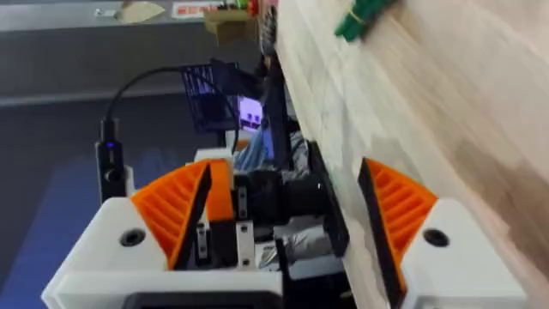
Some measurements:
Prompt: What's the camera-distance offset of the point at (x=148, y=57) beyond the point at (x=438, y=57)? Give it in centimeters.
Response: 183.0 cm

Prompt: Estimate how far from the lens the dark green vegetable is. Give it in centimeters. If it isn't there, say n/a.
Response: 29.0 cm

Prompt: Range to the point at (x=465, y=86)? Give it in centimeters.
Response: 19.3 cm

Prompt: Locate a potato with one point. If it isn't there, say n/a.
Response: n/a

